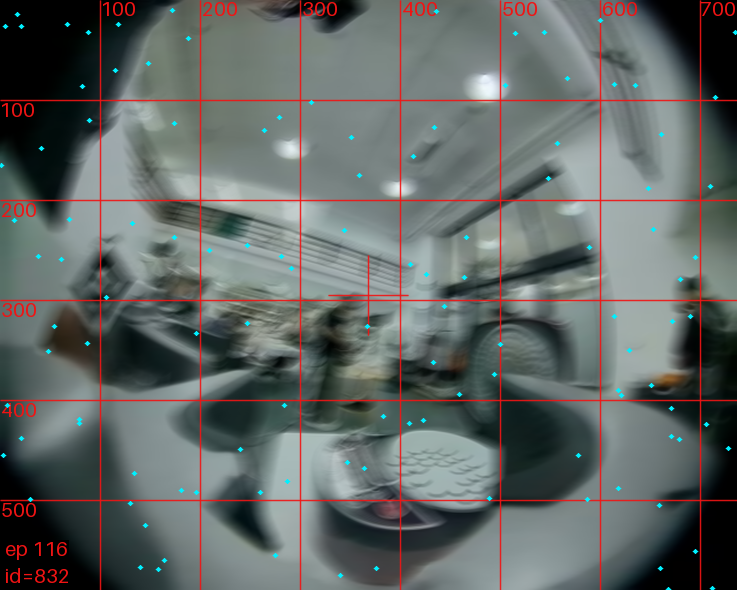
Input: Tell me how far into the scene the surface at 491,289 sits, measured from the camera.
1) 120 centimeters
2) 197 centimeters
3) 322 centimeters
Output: 3) 322 centimeters
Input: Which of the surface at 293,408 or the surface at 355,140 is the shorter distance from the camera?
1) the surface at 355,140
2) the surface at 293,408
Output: 2) the surface at 293,408
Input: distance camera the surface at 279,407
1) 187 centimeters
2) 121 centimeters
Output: 1) 187 centimeters
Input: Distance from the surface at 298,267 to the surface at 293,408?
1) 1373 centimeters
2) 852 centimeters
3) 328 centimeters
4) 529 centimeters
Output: 3) 328 centimeters
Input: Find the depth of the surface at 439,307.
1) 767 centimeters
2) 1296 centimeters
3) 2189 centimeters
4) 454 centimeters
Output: 4) 454 centimeters
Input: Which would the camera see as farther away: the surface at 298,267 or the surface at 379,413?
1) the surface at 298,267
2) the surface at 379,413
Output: 1) the surface at 298,267
